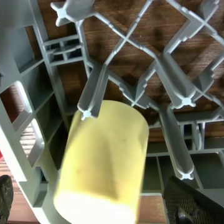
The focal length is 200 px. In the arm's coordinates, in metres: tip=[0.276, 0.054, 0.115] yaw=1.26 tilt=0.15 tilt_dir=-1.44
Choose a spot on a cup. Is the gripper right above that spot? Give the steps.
Cup: pixel (106, 156)
Where the gripper would land: (101, 110)
Error right in the image ≈ 0.006 m
Error up in the image ≈ -0.022 m
Image right, in the arm's axes = (cos(yaw), sin(yaw)) = (cos(1.26), sin(1.26)) = (0.306, 0.952)
Image up, in the arm's axes = (-sin(yaw), cos(yaw)) = (-0.952, 0.306)
Move = error right · image right + error up · image up = 0.006 · (0.306, 0.952) + (-0.022) · (-0.952, 0.306) = (0.023, -0.001) m
New position = tip + move = (0.276, 0.054) + (0.023, -0.001) = (0.299, 0.053) m
Distance to move = √(0.023² + (-0.001)²) = 0.023 m
Lined up (within 0.02 m)? 0.023 ≥ 0.02, so no
